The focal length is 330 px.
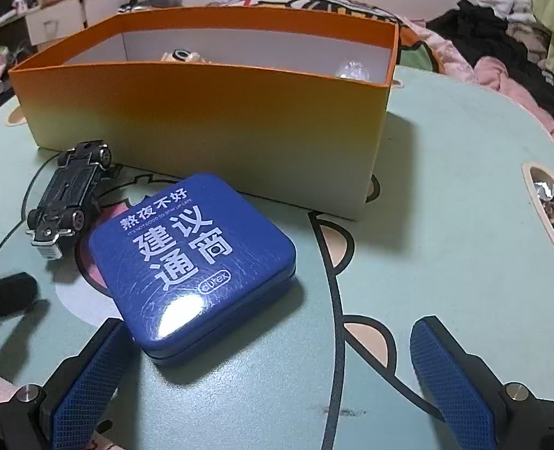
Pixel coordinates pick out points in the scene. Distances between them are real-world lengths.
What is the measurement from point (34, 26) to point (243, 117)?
1612mm

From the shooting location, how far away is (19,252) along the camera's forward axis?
13.8 centimetres

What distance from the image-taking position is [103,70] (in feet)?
0.435

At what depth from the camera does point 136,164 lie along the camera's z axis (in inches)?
6.97

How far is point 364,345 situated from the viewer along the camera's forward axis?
112 mm

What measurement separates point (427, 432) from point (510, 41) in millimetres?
1214

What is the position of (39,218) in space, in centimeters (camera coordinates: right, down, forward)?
(-10.6, -0.3, 12.3)

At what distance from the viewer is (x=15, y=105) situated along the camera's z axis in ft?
0.924

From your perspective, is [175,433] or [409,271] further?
[409,271]

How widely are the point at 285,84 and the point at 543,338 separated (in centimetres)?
15.2

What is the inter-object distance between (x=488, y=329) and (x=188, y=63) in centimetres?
16.2

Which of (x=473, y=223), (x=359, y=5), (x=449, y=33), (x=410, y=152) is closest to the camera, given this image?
(x=473, y=223)

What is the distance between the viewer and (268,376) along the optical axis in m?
0.104

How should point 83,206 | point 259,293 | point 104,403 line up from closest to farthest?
point 104,403 < point 259,293 < point 83,206

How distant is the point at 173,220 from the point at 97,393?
0.069m

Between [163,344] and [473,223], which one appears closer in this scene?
[163,344]

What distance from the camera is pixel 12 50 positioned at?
114.4cm

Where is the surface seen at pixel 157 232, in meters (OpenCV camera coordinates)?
(-0.044, 0.003, 0.118)

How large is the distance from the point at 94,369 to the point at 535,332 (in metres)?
0.167

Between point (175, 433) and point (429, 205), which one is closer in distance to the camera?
point (175, 433)

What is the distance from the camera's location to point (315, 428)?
0.299 ft

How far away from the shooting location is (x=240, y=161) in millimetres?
151

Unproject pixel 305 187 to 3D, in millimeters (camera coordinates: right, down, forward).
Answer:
(13, -17, 151)
